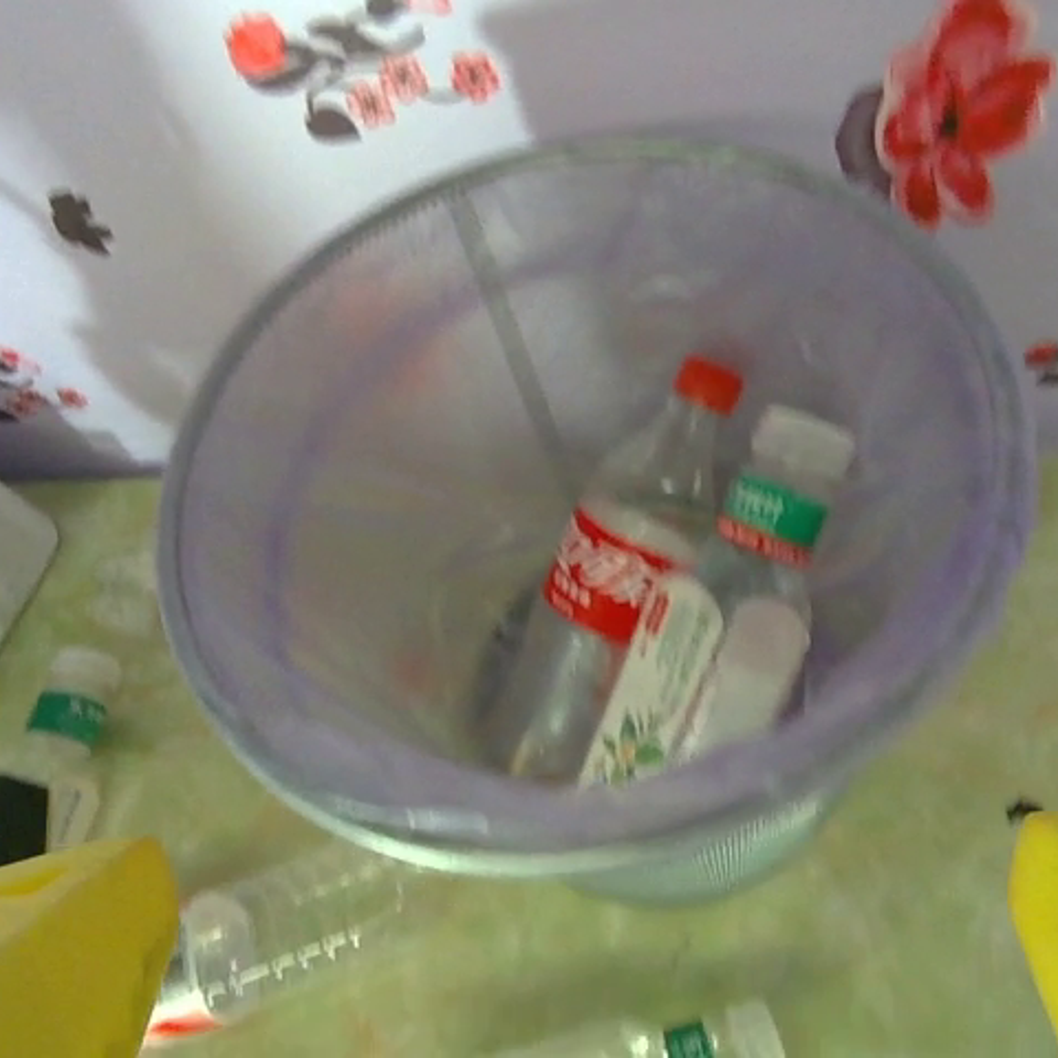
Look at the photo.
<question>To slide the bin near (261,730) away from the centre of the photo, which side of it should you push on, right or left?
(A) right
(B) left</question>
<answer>A</answer>
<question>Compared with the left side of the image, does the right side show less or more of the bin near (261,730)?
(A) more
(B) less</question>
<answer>B</answer>
